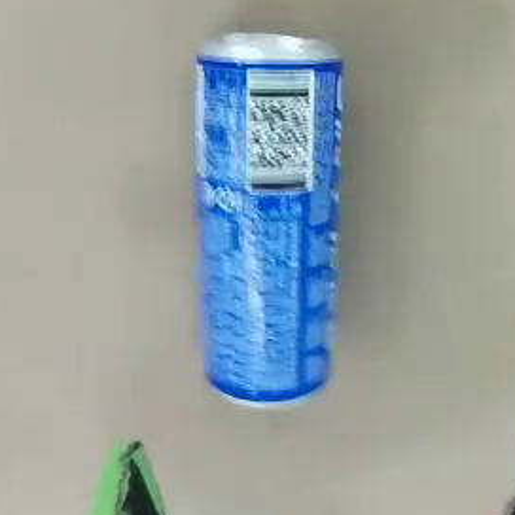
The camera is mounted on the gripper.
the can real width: 5 centimetres
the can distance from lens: 22 centimetres
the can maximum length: 14 centimetres
